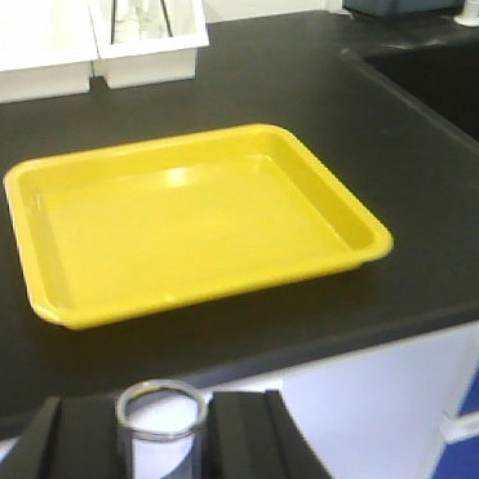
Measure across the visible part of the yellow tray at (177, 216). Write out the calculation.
Physical size: about 33.2 cm
Edges: (20, 252), (339, 181)
Apparent size = sqrt((339 - 20)^2 + (252 - 181)^2) = 327 px
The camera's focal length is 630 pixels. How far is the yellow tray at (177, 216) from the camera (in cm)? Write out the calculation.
Distance from the camera = focal length * physical size / apparent size = 630 * 33.2 / 327 = 64.0 cm
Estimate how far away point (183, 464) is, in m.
0.11
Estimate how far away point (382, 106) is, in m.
0.86
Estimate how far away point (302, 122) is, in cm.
83.5
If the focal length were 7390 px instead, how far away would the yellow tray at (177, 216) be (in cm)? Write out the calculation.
Distance from the camera = focal length * physical size / apparent size = 7390 * 33.2 / 327 = 750.3 cm
